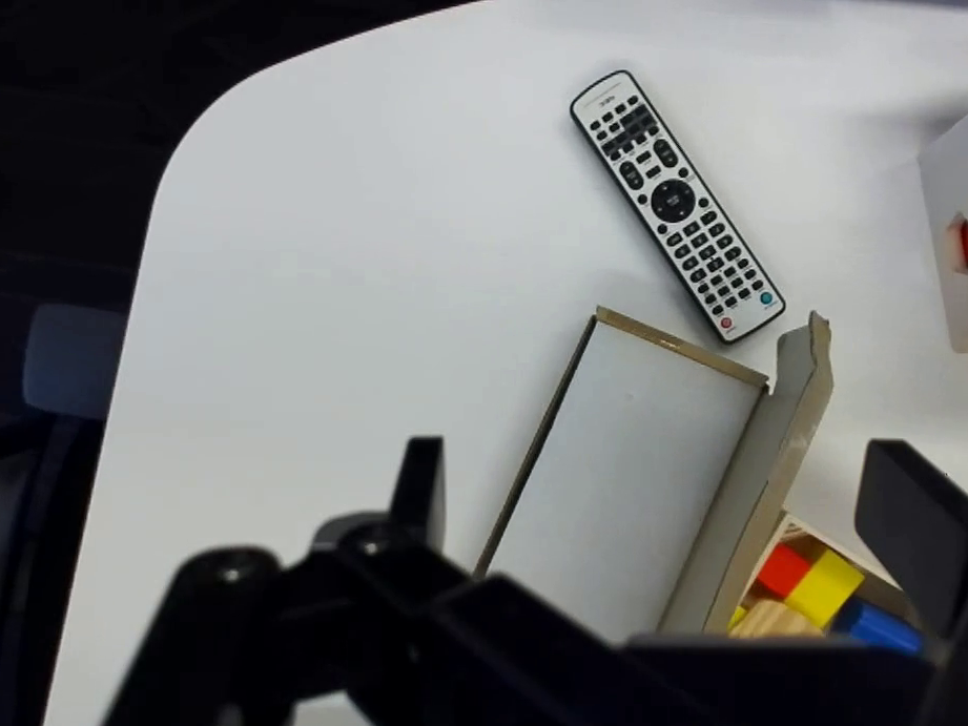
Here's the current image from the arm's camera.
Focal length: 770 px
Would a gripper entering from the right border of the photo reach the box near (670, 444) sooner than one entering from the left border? Yes.
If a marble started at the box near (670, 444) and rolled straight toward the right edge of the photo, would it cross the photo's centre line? No.
